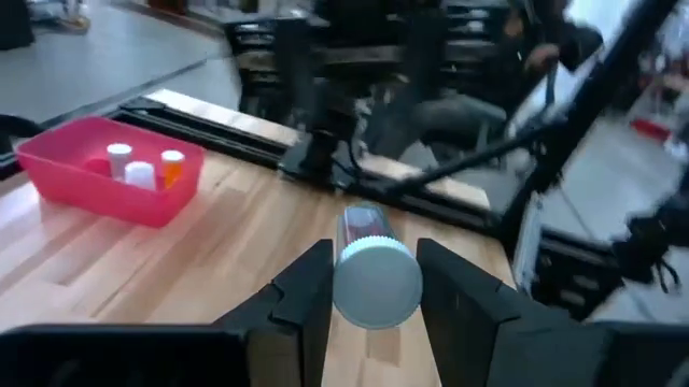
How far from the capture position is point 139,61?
10.061 ft

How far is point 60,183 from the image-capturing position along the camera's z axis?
41.9 cm

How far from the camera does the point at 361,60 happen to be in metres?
0.245

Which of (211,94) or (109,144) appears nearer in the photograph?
(109,144)

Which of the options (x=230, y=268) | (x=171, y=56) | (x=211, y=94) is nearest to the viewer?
(x=230, y=268)

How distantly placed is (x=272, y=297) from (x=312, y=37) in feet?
0.703

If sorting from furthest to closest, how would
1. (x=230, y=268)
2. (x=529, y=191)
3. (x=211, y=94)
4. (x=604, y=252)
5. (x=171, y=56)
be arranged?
(x=171, y=56)
(x=211, y=94)
(x=604, y=252)
(x=529, y=191)
(x=230, y=268)

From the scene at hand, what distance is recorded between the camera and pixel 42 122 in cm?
202.7

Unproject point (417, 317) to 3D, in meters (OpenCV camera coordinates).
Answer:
(0.088, 0.153, 0.438)

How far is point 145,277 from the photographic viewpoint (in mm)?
388

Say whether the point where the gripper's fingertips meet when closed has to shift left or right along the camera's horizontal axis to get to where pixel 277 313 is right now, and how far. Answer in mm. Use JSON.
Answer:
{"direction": "left", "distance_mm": 23}

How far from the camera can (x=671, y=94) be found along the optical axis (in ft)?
14.574

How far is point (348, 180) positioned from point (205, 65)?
336.8cm

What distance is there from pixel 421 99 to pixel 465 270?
7.35 inches

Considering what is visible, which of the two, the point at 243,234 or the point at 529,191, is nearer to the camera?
the point at 243,234

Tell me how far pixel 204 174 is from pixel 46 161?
204 mm

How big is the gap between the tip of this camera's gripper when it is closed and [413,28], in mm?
178

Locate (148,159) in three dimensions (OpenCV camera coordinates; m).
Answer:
(-0.292, -0.054, 0.509)

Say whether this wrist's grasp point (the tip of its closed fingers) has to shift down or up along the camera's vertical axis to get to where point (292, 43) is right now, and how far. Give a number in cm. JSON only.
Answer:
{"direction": "up", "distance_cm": 12.5}

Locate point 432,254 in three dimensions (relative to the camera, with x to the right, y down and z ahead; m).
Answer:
(0.023, 0.015, 0.092)

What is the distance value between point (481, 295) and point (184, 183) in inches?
18.52

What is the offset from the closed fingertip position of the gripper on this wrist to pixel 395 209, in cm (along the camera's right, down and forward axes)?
(7.7, 0.4, 51.4)

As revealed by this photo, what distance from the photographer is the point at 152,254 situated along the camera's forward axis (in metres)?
0.416

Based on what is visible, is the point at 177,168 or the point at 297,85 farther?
the point at 177,168

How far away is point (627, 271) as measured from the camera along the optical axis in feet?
2.035

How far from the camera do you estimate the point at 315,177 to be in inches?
23.88

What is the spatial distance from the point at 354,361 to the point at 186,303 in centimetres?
19.1
